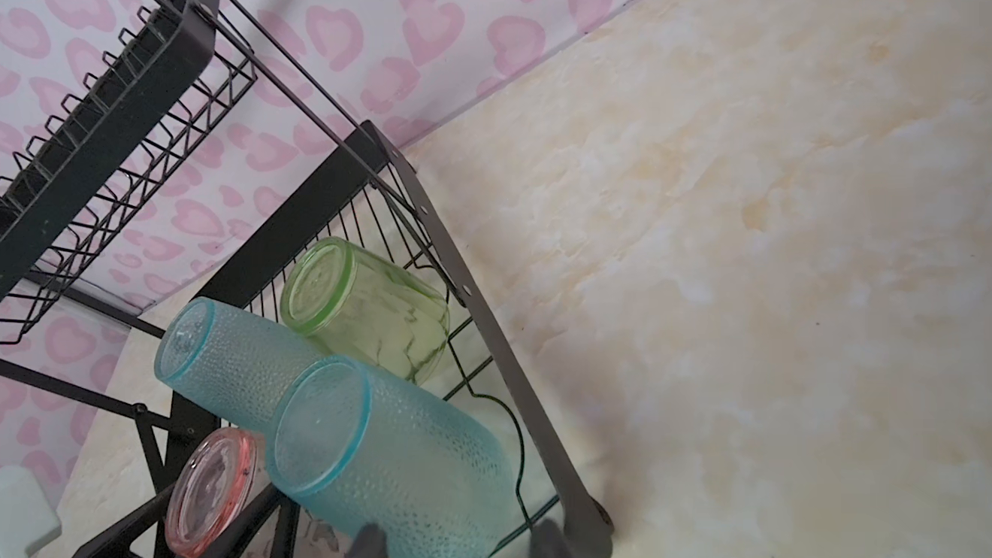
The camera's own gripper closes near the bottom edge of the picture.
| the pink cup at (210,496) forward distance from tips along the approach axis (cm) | 13 |
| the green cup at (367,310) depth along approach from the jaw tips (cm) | 20 |
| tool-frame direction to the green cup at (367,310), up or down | down |
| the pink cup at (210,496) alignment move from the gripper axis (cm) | left by 13, down by 14 |
